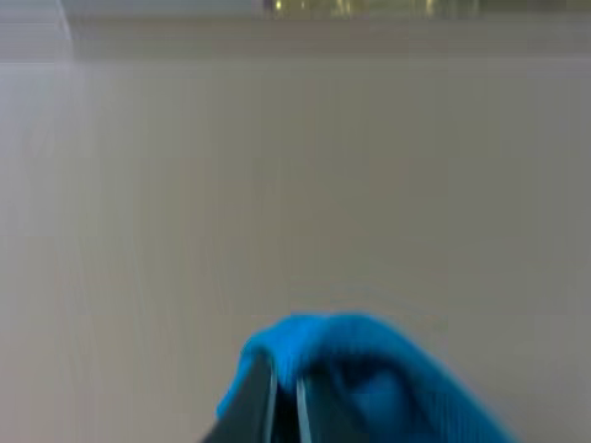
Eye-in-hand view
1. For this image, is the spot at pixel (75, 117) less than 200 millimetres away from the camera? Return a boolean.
false
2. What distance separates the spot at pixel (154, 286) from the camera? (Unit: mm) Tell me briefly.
The depth is 329 millimetres.
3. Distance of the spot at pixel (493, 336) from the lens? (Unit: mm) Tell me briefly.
Its depth is about 348 millimetres.
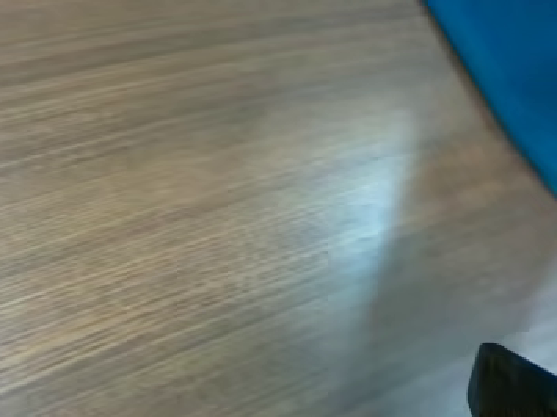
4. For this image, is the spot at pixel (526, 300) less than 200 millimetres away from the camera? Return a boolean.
false
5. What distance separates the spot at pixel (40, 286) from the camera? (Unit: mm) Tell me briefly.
The depth is 248 millimetres.
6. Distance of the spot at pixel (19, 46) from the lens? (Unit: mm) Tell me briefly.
Its depth is about 270 millimetres.
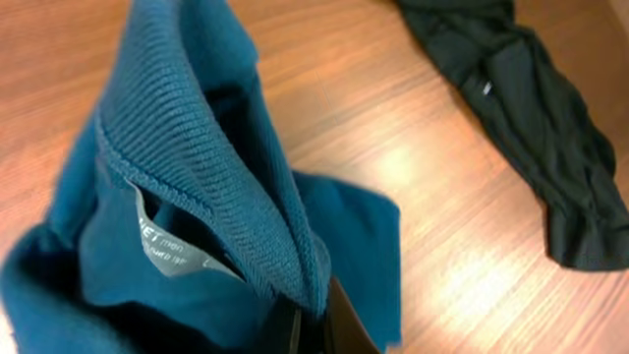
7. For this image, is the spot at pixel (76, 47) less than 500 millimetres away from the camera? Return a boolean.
true
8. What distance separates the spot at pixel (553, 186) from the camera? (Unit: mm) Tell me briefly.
The depth is 422 millimetres.
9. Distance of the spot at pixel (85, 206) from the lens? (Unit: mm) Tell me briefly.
Its depth is about 210 millimetres.
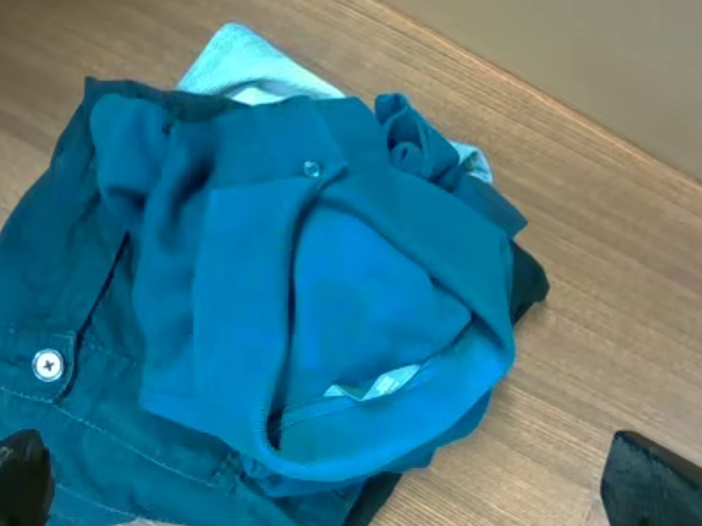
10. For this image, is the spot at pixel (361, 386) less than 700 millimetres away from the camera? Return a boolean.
true
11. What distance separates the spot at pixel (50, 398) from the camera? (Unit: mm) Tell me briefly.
The depth is 303 millimetres.
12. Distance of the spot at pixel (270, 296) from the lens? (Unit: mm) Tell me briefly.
Its depth is about 280 millimetres.
